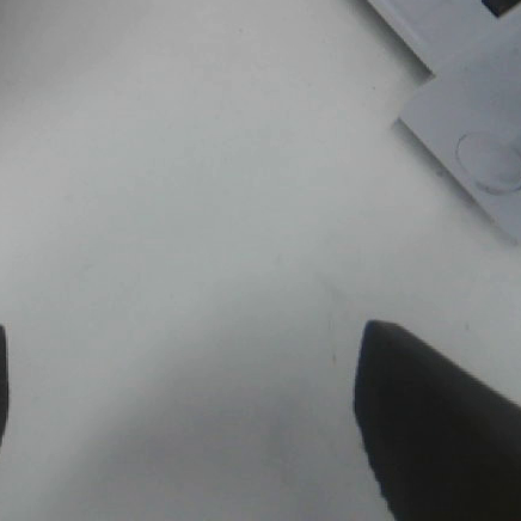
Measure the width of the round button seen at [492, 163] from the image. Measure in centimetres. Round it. 3 cm.
